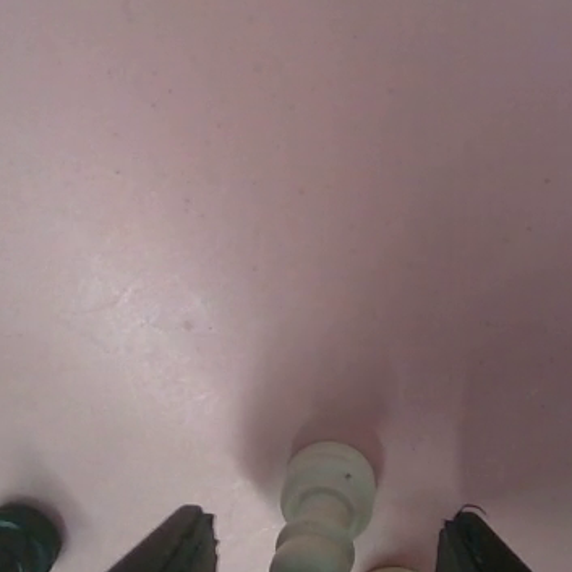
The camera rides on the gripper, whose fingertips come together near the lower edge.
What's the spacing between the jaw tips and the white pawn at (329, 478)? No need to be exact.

1 centimetre.

